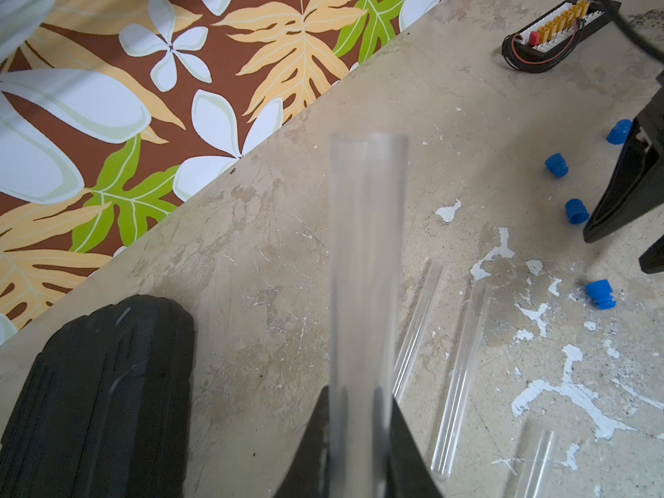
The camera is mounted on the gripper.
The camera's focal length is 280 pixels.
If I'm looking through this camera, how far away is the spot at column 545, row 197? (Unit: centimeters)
That's 27.2 centimeters.
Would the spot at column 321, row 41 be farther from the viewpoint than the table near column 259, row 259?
Yes
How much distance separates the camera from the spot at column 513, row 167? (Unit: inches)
Looks like 11.9 inches.
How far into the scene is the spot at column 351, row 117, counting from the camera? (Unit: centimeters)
43.9 centimeters, roughly.
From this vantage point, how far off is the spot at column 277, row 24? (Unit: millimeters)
It's 417 millimeters away.
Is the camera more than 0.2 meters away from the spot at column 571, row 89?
Yes
